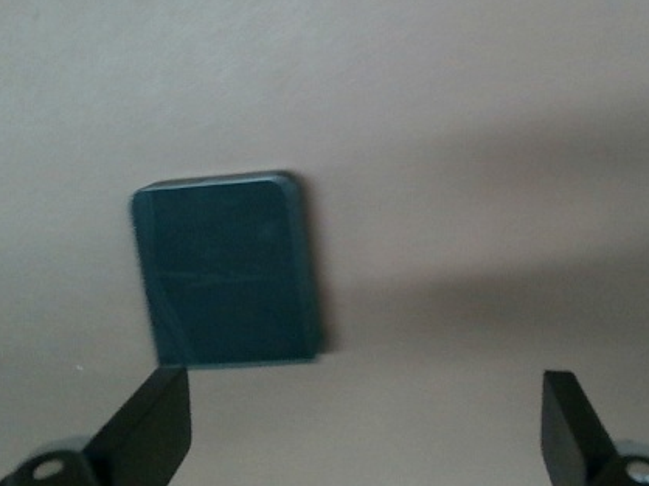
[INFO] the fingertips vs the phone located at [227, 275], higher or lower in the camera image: lower
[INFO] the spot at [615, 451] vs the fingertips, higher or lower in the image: lower
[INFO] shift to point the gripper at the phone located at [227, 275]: left by 6.7cm, then up by 0.2cm
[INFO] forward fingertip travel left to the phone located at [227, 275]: 9.6cm
